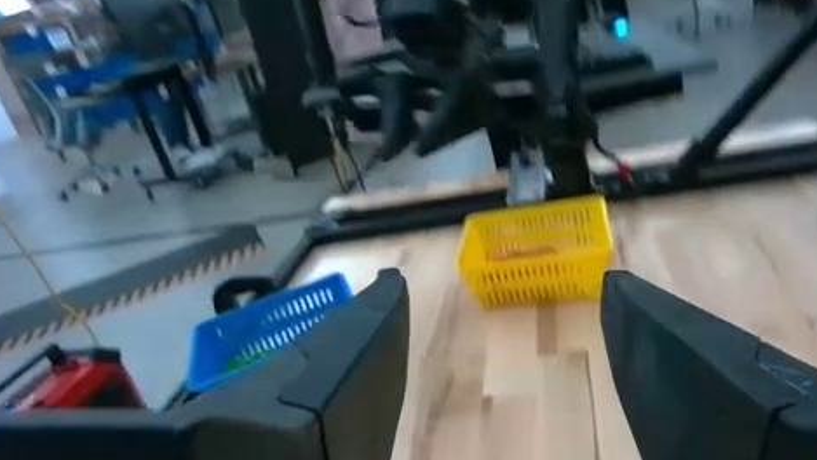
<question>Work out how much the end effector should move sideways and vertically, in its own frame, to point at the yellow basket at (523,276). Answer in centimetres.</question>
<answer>right 5.2 centimetres and down 20.1 centimetres</answer>
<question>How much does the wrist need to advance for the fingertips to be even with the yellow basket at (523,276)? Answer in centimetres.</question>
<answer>38.4 centimetres</answer>
